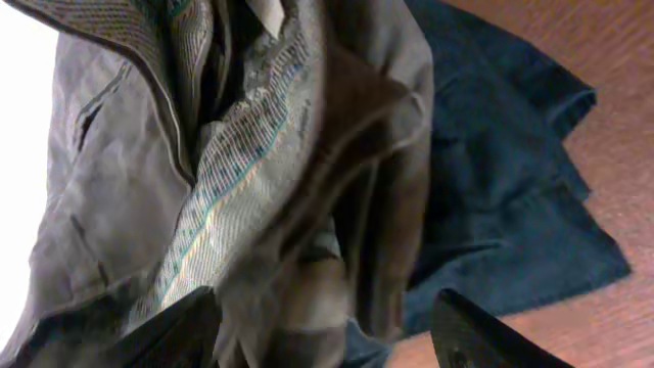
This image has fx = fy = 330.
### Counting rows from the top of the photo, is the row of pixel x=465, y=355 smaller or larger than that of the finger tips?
larger

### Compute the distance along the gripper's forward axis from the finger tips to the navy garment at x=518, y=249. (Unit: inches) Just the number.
2.0

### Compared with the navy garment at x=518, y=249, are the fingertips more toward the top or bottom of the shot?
bottom

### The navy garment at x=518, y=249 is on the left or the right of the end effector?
right

